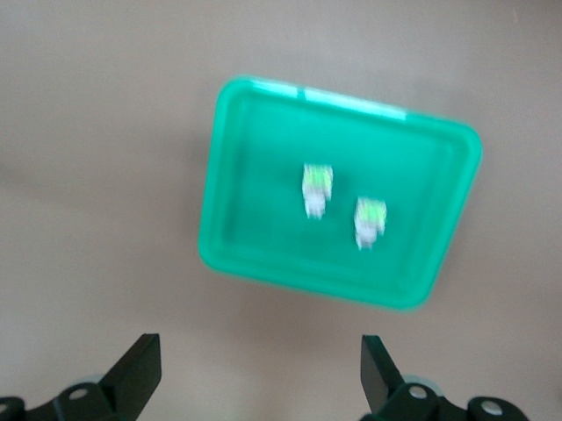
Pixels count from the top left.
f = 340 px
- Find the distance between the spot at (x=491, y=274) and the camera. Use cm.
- 49.3 centimeters
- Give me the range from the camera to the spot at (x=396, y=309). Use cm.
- 52.3 centimeters
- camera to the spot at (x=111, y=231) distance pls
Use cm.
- 51.0 centimeters
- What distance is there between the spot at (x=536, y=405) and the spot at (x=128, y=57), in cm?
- 81.4 centimeters
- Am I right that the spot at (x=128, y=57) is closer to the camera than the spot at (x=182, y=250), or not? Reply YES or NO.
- YES
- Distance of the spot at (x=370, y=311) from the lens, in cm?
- 52.5 centimeters
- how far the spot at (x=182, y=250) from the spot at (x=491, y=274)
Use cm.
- 45.8 centimeters
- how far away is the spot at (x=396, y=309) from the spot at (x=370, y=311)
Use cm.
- 4.0 centimeters
